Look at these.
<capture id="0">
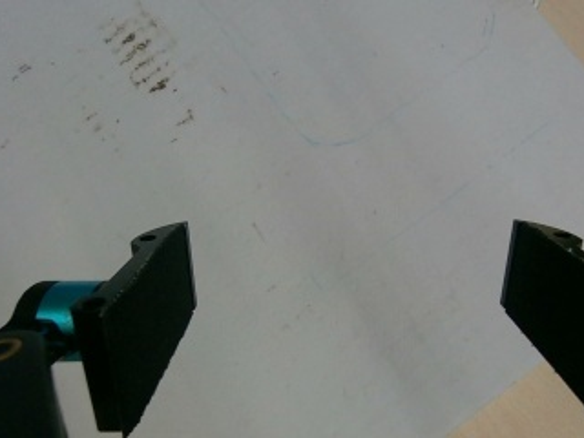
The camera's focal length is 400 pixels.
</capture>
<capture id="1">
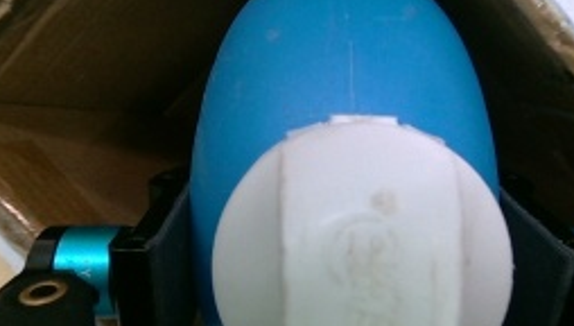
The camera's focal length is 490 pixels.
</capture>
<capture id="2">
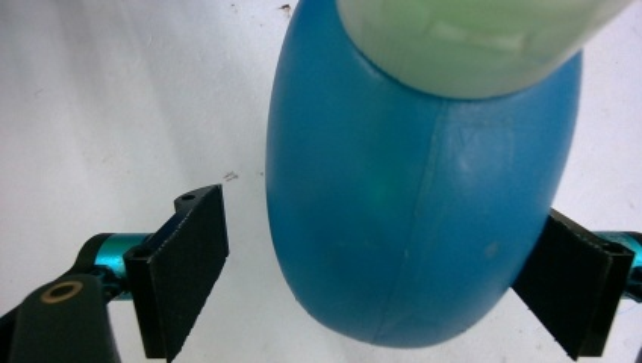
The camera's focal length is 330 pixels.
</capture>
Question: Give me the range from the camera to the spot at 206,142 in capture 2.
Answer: Roughly 22.9 cm.

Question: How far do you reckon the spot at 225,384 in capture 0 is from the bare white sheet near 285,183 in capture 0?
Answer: It comes to 14.1 cm.

